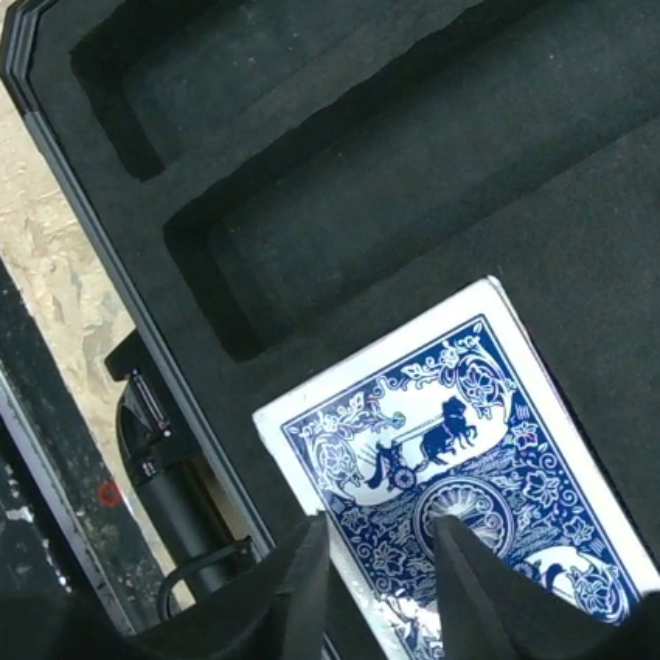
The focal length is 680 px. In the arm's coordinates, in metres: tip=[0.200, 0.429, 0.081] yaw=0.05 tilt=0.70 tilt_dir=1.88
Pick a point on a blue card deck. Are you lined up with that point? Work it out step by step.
Blue card deck: pixel (423, 434)
Going straight down, the gripper lands at: (390, 509)
Error right in the picture ~ 0.008 m
Error up in the picture ~ 0.018 m
Picture right, in the arm's axes = (cos(yaw), sin(yaw)) = (cos(0.05), sin(0.05)) = (0.999, 0.050)
Picture up, in the arm's axes = (-sin(yaw), cos(yaw)) = (-0.050, 0.999)
Move = error right * picture right + error up * picture up = 0.008 * (0.999, 0.050) + 0.018 * (-0.050, 0.999) = (0.007, 0.018) m
Goal = tip + move = (0.200, 0.429) + (0.007, 0.018) = (0.207, 0.447) m
Distance to move = sqrt(0.007**2 + 0.018**2) = 0.019 m
Lined up (within 0.02 m)? 0.019 < 0.02, so yes
